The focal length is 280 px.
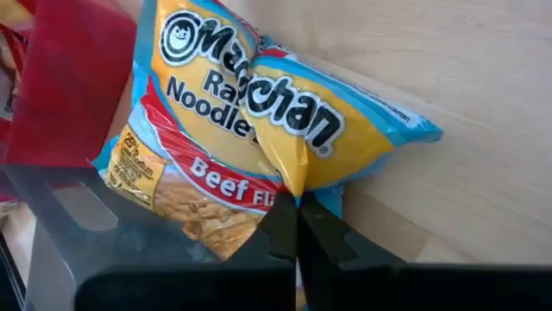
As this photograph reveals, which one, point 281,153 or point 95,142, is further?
point 95,142

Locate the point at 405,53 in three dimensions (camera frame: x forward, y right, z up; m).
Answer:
(0.114, 0.054, 0.042)

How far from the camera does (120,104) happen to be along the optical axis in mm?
235

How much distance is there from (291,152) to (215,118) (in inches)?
1.46

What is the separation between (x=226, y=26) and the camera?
4.38 inches

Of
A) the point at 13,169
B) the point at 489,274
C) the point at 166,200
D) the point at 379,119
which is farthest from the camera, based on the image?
the point at 13,169

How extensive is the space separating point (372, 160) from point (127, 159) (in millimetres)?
111

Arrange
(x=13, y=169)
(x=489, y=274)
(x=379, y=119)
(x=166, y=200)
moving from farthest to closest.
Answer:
(x=13, y=169) > (x=166, y=200) > (x=379, y=119) > (x=489, y=274)

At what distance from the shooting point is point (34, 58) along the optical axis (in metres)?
0.172

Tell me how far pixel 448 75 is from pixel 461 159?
3.2cm

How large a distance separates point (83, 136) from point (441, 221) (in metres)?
0.260

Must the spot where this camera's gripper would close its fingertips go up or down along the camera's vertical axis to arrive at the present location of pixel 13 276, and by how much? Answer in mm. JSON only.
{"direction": "down", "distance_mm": 164}

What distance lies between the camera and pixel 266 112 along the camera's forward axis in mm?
100

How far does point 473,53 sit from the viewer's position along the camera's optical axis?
0.101 metres

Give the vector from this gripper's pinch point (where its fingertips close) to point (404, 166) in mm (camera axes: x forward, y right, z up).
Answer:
(6, 43, 14)

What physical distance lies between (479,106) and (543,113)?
17 mm

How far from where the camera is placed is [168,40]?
11.7 cm

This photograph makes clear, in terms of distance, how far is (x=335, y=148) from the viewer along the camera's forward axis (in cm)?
9.5

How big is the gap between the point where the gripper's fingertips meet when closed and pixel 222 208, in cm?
3.3

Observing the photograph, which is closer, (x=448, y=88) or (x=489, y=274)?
(x=489, y=274)

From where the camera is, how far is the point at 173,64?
0.382 ft

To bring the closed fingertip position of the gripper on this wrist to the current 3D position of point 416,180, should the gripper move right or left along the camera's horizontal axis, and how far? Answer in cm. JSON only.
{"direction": "right", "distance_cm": 4.7}

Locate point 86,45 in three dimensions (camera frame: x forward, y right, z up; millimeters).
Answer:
(187, -128, 75)

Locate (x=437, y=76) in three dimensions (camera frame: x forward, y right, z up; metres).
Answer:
(0.107, 0.063, 0.031)

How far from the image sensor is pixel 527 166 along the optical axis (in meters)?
0.093

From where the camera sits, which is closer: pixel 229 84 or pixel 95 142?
pixel 229 84
